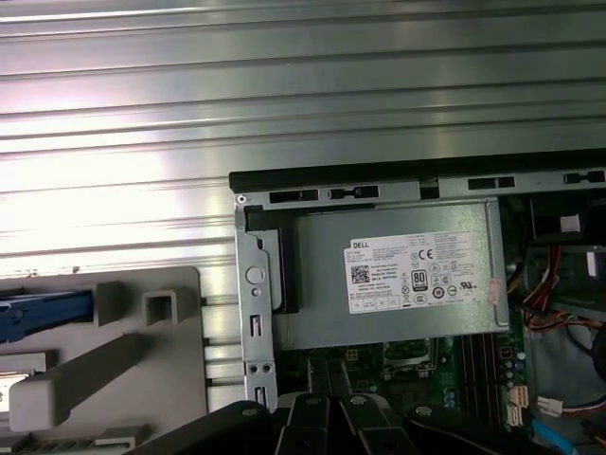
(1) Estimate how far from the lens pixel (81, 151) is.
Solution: 375 mm
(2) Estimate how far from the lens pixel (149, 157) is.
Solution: 376 mm
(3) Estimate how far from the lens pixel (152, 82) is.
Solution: 380 mm
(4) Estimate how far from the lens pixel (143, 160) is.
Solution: 376 mm
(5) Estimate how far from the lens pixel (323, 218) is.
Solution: 217 mm
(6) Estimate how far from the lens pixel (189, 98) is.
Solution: 380 mm
